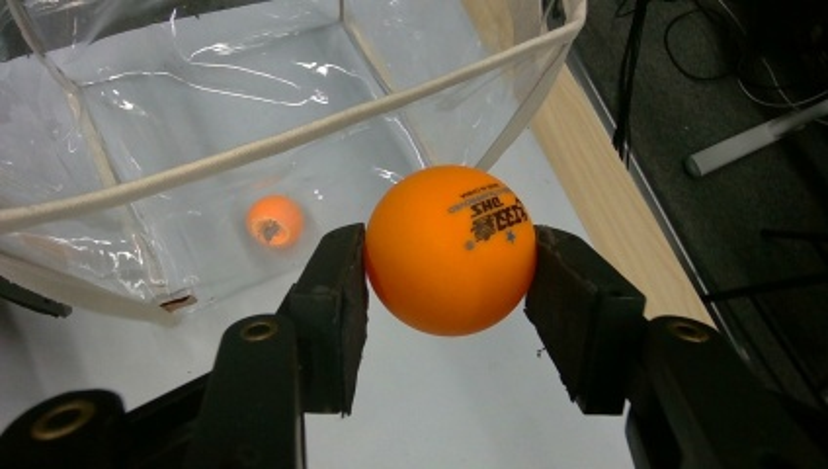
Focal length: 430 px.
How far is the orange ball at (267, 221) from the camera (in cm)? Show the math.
Actual size: about 4.0 cm
Endpoints: (247, 221), (303, 221)
Size in pixels = 303 - 247 = 56 px
Distance from the camera = focal length * actual size / size in pixels = 430 * 4.0 / 56 = 30.7 cm
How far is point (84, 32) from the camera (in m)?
0.324
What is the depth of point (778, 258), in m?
1.245
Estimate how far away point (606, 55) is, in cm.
130.2
